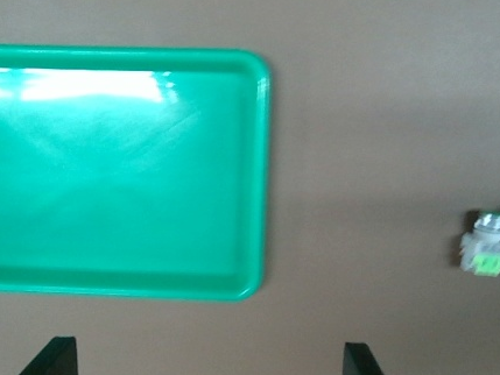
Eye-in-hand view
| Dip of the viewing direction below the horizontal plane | 79 degrees |
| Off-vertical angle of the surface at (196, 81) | 88 degrees |
